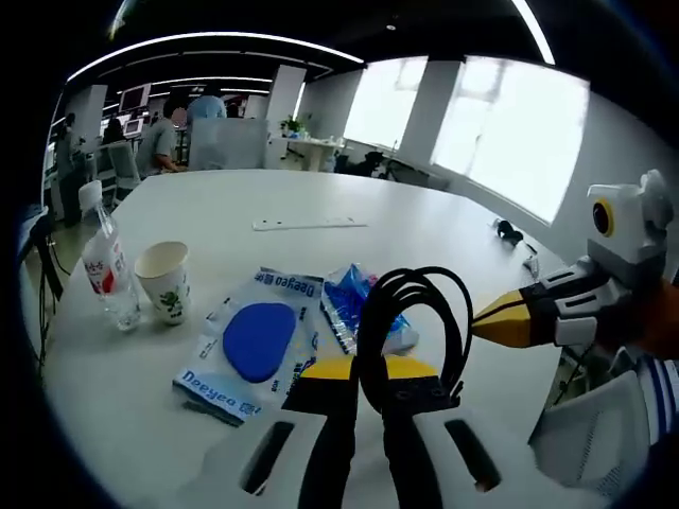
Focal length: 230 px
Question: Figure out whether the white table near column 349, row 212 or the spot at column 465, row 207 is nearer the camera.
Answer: The white table near column 349, row 212 is closest.

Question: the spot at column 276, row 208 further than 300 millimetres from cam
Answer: Yes

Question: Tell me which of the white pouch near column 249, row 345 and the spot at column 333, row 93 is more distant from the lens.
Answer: The farther one is the spot at column 333, row 93.

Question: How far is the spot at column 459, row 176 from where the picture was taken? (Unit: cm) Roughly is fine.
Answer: 235 centimetres or so.

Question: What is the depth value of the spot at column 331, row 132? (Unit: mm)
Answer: Maybe 4341 millimetres.

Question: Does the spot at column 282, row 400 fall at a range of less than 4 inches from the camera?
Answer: No

